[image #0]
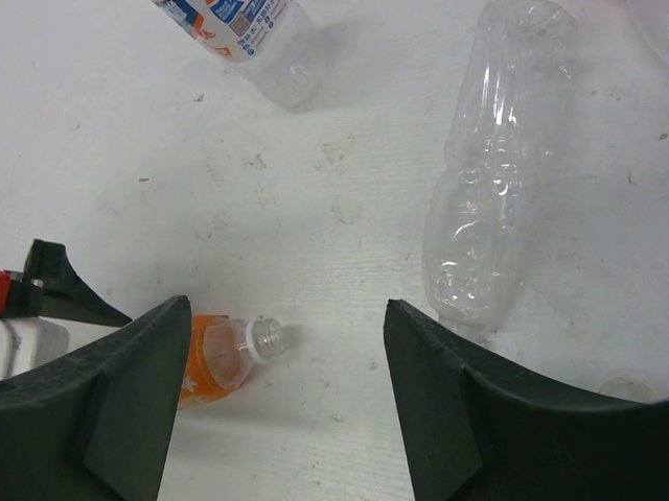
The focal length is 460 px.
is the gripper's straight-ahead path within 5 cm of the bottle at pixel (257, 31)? Yes.
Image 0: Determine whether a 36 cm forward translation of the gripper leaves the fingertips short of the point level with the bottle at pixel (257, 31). No.
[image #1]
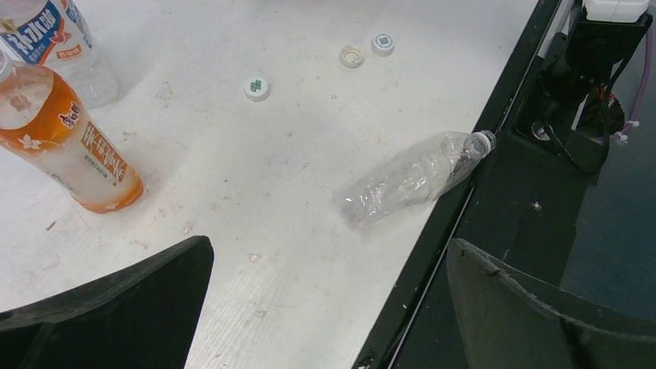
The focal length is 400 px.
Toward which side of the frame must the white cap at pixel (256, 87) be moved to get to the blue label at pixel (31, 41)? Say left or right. Left.
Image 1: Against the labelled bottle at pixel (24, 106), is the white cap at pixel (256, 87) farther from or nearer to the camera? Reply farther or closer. Farther.
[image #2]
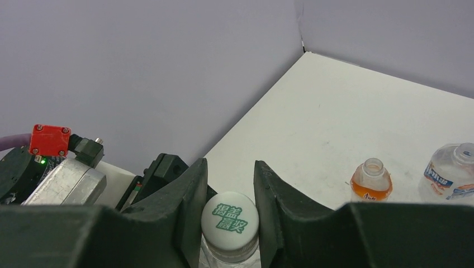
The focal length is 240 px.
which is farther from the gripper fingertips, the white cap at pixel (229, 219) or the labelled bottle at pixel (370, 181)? The labelled bottle.
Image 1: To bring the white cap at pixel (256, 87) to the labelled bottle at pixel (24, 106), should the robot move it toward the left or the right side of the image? Left.
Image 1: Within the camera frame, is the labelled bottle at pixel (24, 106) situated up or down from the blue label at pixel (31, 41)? Down.
